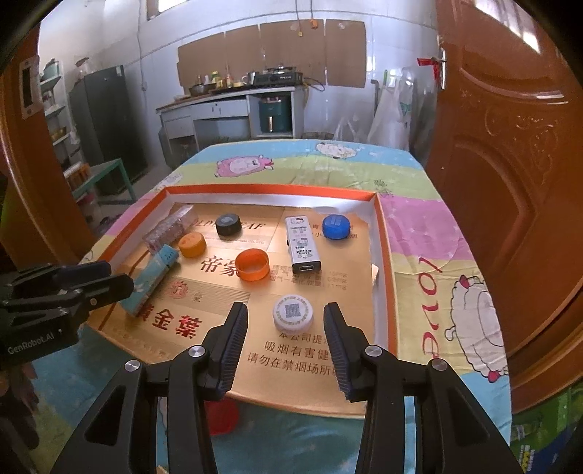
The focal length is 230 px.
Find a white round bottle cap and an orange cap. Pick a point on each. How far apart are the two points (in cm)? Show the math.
White round bottle cap: pixel (292, 310), depth: about 16.0 cm
Orange cap: pixel (251, 264), depth: about 19.8 cm
Offset in the image plane: about 4.7 cm
Depth offset = 19.8 - 16.0 = 3.8 cm
Total distance = sqrt(offset in the image plane^2 + depth offset^2) = sqrt(4.7^2 + 3.8^2) = 6.0 cm
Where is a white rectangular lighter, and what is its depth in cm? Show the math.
Pixel: (300, 239)
Edge pixels: (288, 246), (315, 242)
Apparent span = sqrt((315 - 288)^2 + (246 - 242)^2) = 27 px
Physical span: about 2.5 cm
Depth = focal length * physical span / apparent span = 230 * 2.5 / 27 = 21.3 cm
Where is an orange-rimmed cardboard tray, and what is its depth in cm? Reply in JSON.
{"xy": [288, 372], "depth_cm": 13.9}
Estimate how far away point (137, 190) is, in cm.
192.8
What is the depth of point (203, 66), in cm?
152.1
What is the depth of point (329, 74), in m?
1.436
